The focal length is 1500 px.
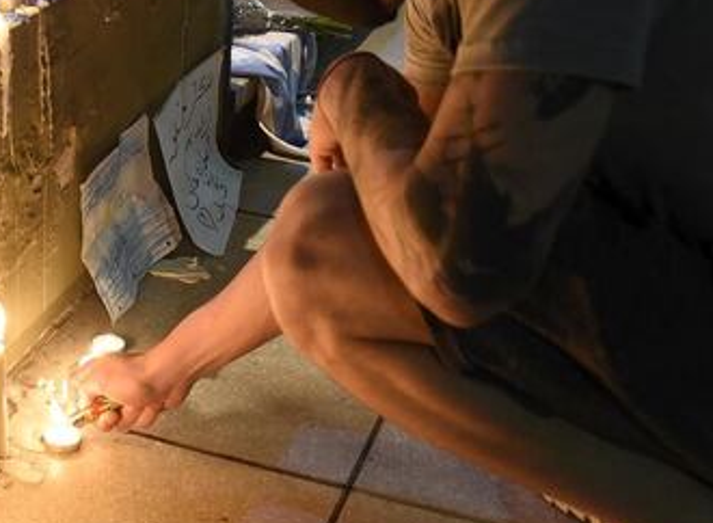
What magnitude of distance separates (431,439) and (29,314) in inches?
41.3

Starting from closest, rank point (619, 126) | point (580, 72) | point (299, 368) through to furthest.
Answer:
point (580, 72) → point (619, 126) → point (299, 368)

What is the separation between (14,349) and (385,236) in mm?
1247

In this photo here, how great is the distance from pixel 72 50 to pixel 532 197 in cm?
146

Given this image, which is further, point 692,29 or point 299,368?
point 299,368

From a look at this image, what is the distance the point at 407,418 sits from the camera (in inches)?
84.6

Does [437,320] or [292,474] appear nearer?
[437,320]

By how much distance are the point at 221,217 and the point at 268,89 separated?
625mm

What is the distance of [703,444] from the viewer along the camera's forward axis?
197cm

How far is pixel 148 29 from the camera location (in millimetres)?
3210

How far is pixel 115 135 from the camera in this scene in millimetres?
3152

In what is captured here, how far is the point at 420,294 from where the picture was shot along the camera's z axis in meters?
1.81

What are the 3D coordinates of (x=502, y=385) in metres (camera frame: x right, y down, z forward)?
(0.20, 0.17, 2.07)

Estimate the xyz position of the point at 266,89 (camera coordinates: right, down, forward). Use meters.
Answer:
(-0.24, -0.46, 4.03)

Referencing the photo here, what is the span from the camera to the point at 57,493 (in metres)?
2.54

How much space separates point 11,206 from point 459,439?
1033 millimetres

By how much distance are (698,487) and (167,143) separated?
1.65m

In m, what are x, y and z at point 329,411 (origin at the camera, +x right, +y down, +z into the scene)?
(-0.05, 0.28, 2.88)

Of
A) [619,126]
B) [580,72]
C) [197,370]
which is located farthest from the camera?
[197,370]

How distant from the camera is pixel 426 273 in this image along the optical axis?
1.76 meters

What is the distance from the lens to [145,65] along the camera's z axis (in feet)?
10.6

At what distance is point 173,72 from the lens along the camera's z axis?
3412 millimetres

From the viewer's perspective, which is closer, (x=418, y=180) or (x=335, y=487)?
(x=418, y=180)
